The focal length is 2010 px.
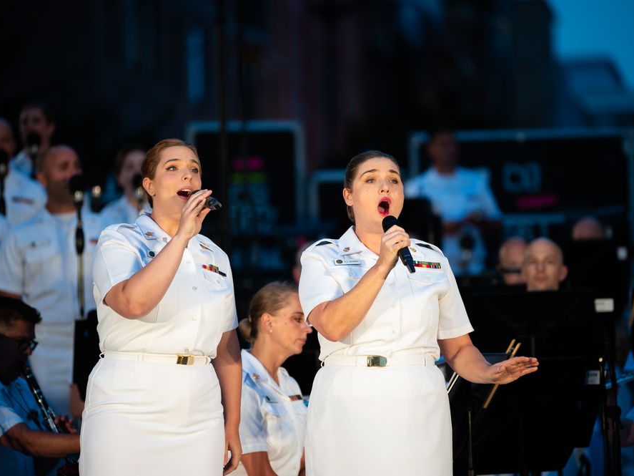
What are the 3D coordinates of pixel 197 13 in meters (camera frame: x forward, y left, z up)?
(37.35, 2.22, 4.17)

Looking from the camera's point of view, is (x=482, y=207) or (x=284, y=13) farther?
(x=284, y=13)

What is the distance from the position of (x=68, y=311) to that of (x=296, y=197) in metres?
9.06

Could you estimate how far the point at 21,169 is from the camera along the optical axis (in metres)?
15.3

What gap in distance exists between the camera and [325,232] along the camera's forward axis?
1795cm

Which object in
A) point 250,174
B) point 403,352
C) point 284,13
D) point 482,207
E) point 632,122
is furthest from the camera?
point 284,13

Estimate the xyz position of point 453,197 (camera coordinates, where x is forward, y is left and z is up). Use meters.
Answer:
(17.14, -1.16, 0.35)

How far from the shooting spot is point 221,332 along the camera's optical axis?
7.41 meters

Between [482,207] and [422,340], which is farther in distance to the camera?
[482,207]

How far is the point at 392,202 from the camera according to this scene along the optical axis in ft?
24.1

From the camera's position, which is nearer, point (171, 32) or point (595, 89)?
point (171, 32)

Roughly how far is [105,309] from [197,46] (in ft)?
101

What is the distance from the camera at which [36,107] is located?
48.8 feet

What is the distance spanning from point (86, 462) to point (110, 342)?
17.0 inches

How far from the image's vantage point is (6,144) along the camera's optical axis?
1408 centimetres

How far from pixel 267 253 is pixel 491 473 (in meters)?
10.5

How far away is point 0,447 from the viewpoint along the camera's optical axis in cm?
941

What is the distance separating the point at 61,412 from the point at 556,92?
43027 mm

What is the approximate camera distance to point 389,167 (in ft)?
24.4

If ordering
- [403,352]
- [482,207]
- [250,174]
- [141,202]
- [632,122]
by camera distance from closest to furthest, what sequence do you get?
[403,352]
[141,202]
[482,207]
[250,174]
[632,122]

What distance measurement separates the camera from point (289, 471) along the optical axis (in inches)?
374

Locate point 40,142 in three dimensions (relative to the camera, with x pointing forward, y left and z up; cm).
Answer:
(1488, 205, 70)

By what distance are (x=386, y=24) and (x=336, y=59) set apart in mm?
7844
